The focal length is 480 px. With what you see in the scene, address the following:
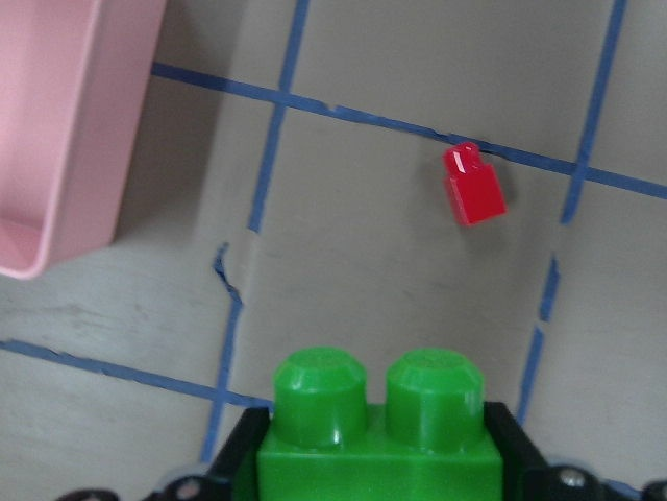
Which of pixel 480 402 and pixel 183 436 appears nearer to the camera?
pixel 480 402

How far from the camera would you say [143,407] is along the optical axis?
0.395 m

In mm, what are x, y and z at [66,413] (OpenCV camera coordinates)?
(-221, 134, 397)

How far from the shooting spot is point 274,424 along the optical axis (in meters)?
0.129

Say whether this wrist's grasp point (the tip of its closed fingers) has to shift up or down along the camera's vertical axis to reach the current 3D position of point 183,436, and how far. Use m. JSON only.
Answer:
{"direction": "down", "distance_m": 0.095}

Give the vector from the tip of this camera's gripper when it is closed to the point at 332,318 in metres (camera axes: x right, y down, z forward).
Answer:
(-0.014, -0.003, 0.225)

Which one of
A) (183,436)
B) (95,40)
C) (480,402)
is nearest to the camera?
(480,402)

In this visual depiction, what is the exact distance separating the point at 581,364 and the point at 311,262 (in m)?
0.230

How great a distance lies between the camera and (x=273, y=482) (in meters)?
0.121

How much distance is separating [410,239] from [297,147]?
11.2 centimetres

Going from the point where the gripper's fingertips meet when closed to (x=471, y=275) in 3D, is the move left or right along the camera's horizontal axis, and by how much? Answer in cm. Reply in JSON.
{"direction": "right", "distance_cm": 9.5}

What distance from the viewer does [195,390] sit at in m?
0.392

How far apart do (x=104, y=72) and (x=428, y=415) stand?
29.0cm

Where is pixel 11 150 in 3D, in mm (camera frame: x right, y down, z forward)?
(-252, -78, 375)

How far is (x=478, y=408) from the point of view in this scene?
0.124 m

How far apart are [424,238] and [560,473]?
276 millimetres

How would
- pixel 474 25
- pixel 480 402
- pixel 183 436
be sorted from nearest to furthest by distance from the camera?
pixel 480 402 < pixel 474 25 < pixel 183 436

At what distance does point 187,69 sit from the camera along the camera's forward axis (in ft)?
1.214

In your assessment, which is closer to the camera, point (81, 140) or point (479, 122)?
point (81, 140)

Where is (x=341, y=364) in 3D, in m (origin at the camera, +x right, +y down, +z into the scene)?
(0.001, 0.030, 0.128)

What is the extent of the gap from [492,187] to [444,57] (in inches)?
4.12

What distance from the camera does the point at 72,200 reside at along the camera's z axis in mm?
304

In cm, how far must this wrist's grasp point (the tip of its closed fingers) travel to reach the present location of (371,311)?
22.5

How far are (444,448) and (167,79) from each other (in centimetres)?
34.6

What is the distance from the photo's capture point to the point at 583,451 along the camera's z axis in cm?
39.2

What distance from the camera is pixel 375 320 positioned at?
1.262 ft

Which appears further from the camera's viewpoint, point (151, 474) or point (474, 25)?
point (151, 474)
